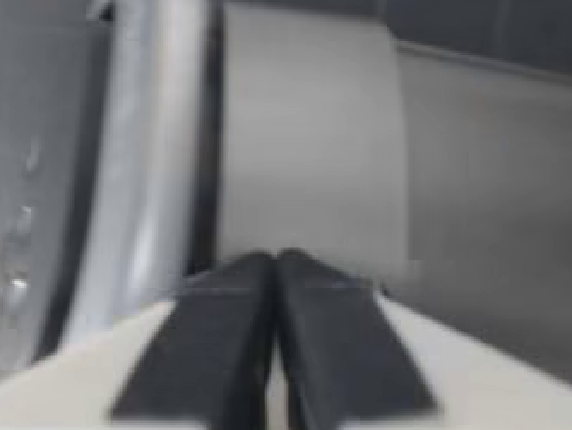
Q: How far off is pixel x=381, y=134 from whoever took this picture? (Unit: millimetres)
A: 178 millimetres
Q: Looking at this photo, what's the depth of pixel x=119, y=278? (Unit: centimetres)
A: 15.1 centimetres
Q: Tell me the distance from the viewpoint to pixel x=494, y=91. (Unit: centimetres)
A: 19.8 centimetres
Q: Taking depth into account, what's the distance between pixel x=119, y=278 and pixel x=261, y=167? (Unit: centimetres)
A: 3.0 centimetres
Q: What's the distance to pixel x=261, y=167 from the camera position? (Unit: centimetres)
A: 16.7 centimetres
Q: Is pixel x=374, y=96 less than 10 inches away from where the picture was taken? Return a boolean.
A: True
